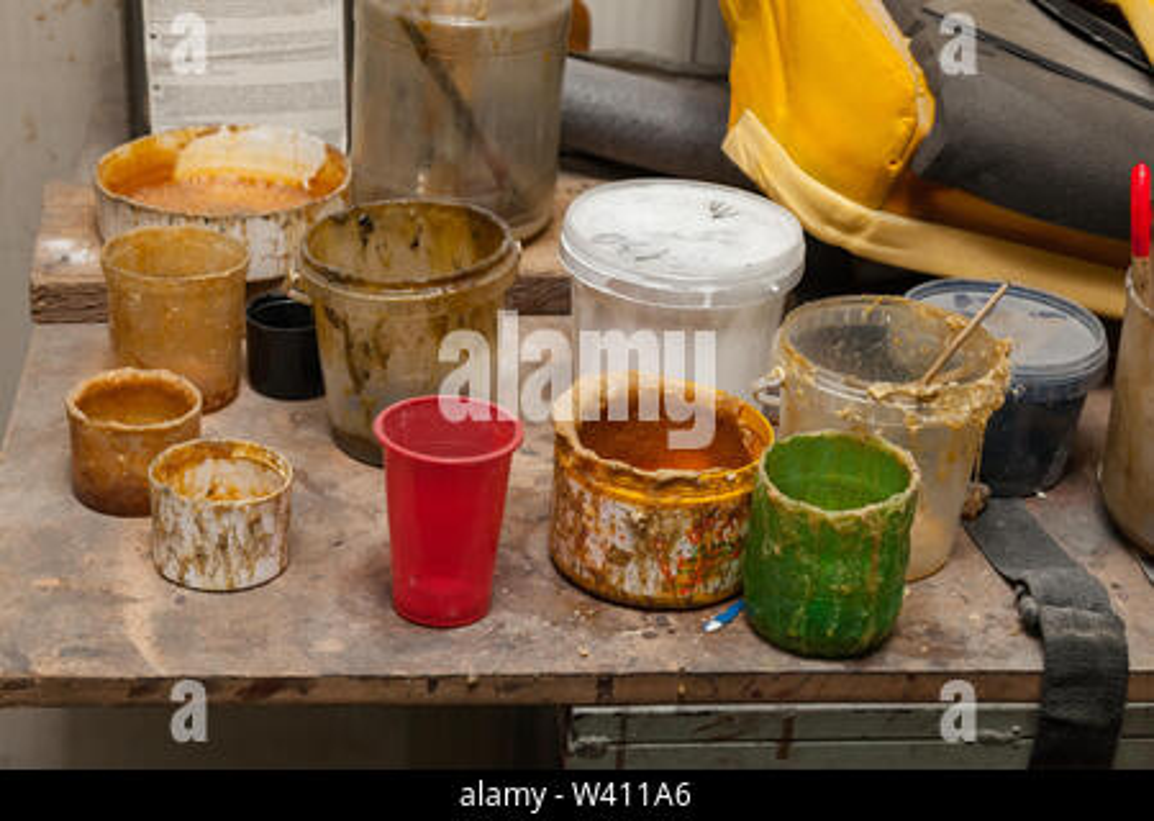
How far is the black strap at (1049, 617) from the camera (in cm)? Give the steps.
Opposite edges: (1020, 501), (1091, 769)
Physical size ≈ 13.4 cm
Size in pixels = √((1091 - 1020)² + (769 - 501)²) = 277 px
Focal length ≈ 2540 px
Distance = focal length × physical size / size in pixels = 2540 × 13.4 / 277 = 122.9 cm
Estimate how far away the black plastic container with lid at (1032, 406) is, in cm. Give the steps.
Opposite edges: (1010, 286), (1010, 497)
Physical size ≈ 11.1 cm
Size in pixels = 497 - 286 = 211 px
Distance = focal length × physical size / size in pixels = 2540 × 11.1 / 211 = 133.6 cm
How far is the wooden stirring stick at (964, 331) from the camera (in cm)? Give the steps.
Opposite edges: (1009, 283), (921, 384)
Physical size ≈ 6.6 cm
Size in pixels = √((1009 - 921)² + (384 - 283)²) = 134 px
Distance = focal length × physical size / size in pixels = 2540 × 6.6 / 134 = 125.1 cm
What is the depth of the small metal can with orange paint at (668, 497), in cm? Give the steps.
Opposite edges: (661, 380), (661, 609)
Physical size ≈ 11.1 cm
Size in pixels = 609 - 380 = 229 px
Distance = focal length × physical size / size in pixels = 2540 × 11.1 / 229 = 123.1 cm
